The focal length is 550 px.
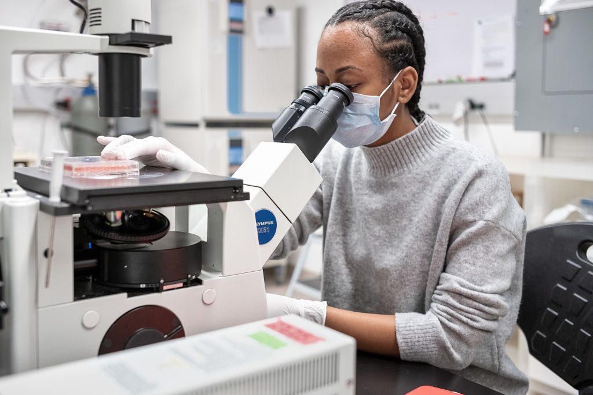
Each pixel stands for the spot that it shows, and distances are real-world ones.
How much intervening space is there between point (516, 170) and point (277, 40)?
1.64 metres

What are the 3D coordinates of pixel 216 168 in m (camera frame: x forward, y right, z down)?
(3.06, -0.44, -0.16)

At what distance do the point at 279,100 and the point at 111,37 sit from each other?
101 inches

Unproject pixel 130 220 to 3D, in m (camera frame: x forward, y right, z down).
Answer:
(0.67, -0.20, 0.03)

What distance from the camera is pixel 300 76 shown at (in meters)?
3.47

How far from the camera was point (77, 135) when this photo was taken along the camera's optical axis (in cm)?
299

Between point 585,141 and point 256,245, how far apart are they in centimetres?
187

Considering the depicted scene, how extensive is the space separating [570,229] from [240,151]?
223 centimetres

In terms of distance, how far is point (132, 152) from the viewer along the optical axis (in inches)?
32.3

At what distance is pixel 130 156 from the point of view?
0.81 m

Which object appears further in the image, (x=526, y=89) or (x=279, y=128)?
(x=526, y=89)

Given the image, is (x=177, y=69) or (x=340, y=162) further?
(x=177, y=69)

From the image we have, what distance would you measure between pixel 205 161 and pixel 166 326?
7.95 ft

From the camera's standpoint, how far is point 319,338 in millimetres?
607

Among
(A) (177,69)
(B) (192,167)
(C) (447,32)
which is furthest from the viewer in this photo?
(A) (177,69)

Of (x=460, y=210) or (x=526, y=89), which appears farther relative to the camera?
(x=526, y=89)

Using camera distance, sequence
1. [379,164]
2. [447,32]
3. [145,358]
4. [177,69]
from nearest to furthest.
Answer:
[145,358], [379,164], [447,32], [177,69]

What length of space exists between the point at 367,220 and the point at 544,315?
40 cm

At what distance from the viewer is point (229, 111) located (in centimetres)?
308

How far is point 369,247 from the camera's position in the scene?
118 cm

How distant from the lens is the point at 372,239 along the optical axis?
118 centimetres

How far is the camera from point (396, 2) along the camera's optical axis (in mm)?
1181

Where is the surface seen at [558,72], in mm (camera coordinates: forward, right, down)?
(2027, 966, -461)
